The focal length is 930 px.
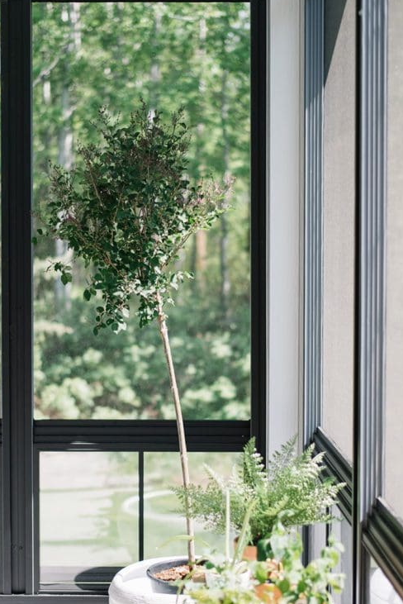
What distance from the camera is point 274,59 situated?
4014mm

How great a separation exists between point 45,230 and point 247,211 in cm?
91

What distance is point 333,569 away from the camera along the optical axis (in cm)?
331

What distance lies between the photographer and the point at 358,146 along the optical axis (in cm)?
268

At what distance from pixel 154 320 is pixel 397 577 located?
217cm

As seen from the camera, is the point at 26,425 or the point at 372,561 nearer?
the point at 372,561

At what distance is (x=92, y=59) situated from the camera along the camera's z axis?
13.7 feet

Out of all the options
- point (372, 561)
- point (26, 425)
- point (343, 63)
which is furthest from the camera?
point (26, 425)

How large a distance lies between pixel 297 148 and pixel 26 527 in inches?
80.4

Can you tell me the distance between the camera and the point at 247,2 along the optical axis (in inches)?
164

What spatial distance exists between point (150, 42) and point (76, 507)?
2093mm

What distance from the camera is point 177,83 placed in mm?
4157

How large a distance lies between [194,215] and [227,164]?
67cm

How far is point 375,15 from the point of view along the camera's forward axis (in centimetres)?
268

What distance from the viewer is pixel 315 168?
392 cm

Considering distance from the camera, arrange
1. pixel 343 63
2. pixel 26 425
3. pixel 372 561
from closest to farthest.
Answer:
1. pixel 372 561
2. pixel 343 63
3. pixel 26 425

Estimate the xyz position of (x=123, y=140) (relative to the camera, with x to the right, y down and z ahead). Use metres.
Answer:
(-0.29, -0.61, 3.55)

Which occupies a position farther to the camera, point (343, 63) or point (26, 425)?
point (26, 425)

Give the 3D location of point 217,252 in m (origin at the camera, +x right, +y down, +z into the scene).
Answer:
(0.07, -0.22, 4.14)

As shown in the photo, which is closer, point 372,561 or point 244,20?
point 372,561

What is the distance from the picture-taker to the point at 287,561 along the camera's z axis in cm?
241

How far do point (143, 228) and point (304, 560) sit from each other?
1514mm

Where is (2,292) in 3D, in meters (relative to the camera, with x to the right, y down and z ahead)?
(-0.89, -0.04, 4.14)
